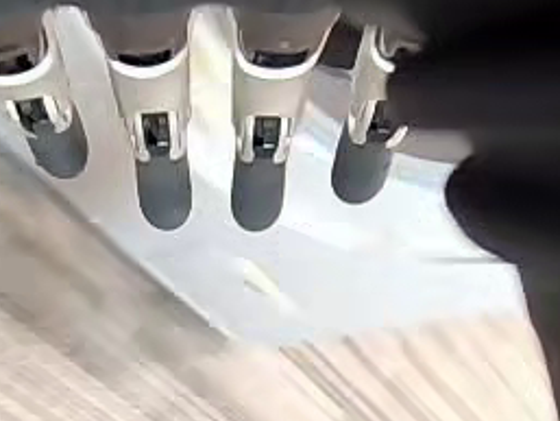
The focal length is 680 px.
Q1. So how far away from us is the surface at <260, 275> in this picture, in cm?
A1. Roughly 65.2 cm

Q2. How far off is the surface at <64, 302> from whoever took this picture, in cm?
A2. Roughly 61.7 cm

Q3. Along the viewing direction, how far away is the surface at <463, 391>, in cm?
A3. Roughly 111.8 cm

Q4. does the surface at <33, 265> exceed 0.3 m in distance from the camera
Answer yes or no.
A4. Yes

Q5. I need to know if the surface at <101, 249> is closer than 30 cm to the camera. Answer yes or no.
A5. No

